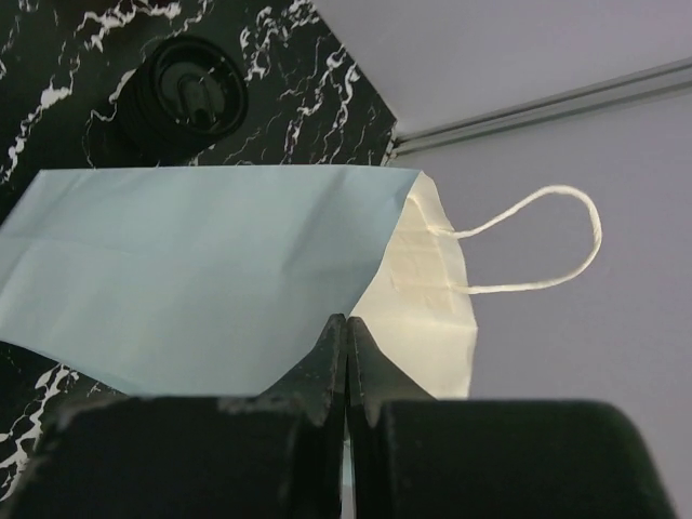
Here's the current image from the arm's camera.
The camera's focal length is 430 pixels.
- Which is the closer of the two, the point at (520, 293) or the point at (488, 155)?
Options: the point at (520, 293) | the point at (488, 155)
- the point at (520, 293)
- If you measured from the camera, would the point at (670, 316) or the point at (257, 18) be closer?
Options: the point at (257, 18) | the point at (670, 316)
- the point at (670, 316)
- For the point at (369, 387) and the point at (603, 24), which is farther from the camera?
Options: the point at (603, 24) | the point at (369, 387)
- the point at (603, 24)
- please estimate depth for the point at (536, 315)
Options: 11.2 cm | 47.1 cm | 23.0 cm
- 47.1 cm
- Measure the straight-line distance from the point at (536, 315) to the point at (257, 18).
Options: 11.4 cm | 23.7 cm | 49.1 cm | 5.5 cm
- 49.1 cm
